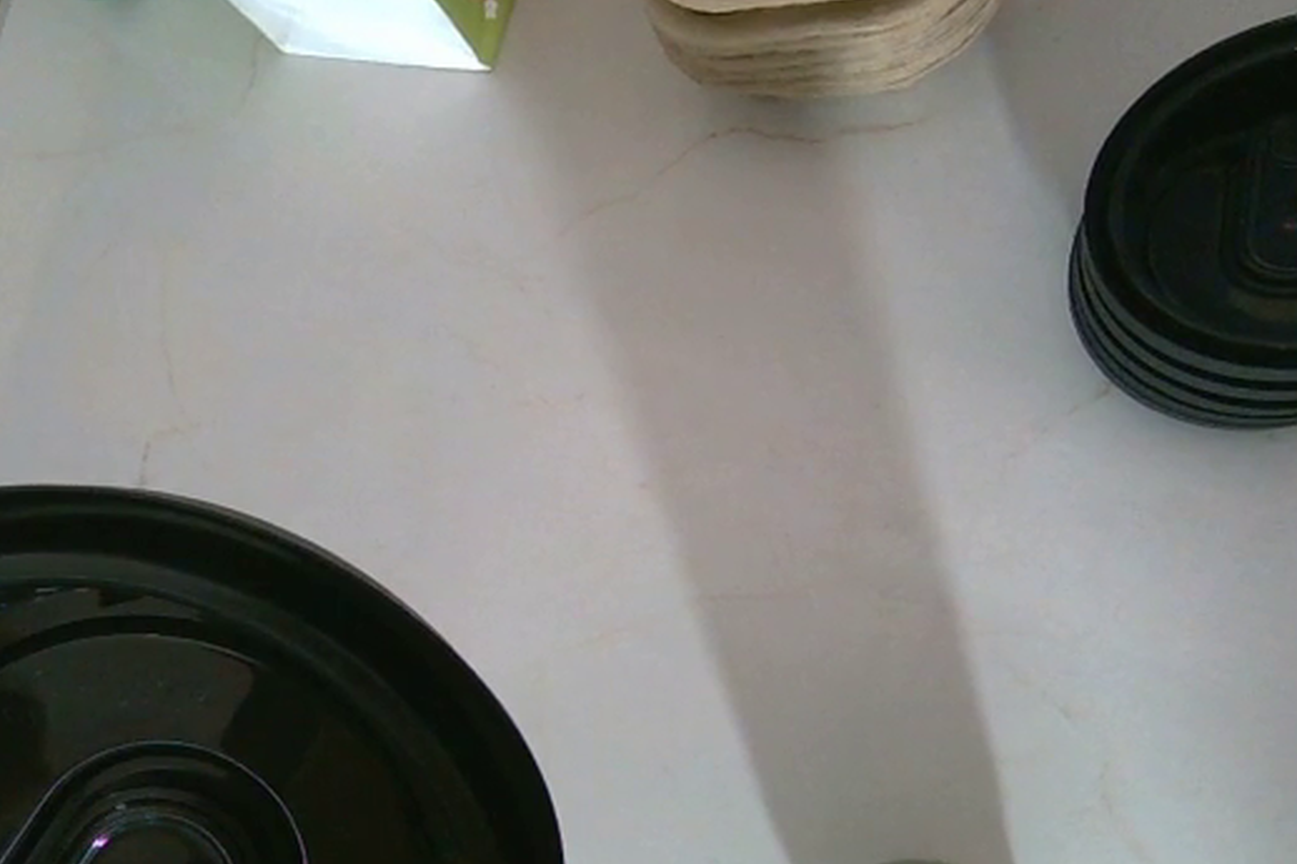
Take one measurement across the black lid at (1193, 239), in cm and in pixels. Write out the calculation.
Physical span ≈ 8.8 cm
Endpoints: (1193, 58), (1193, 416)
Apparent span = 416 − 58 = 358 px
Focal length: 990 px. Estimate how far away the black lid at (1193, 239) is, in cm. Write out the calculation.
Depth = focal length × physical span ÷ apparent span = 990 × 8.8 ÷ 358 = 24.3 cm
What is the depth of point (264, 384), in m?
0.423
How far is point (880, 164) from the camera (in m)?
0.326
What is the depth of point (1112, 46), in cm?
30.1
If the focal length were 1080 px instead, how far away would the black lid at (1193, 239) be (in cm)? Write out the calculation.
Depth = focal length × physical span ÷ apparent span = 1080 × 8.8 ÷ 358 = 26.5 cm
